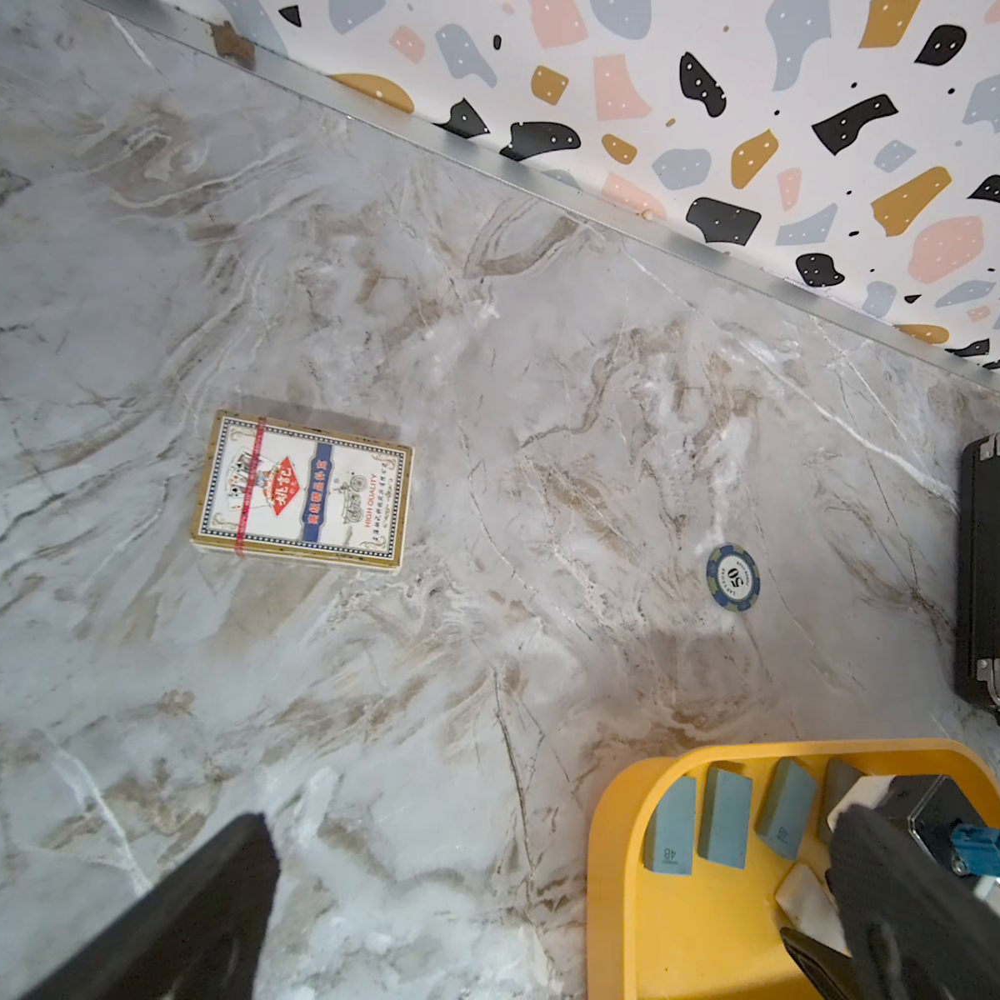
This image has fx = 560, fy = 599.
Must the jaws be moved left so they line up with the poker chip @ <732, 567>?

no

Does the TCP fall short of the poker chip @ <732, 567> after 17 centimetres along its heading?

yes

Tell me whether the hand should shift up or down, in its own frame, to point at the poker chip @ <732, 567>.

down

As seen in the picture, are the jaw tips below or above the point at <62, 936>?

above

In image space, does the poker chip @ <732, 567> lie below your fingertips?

no

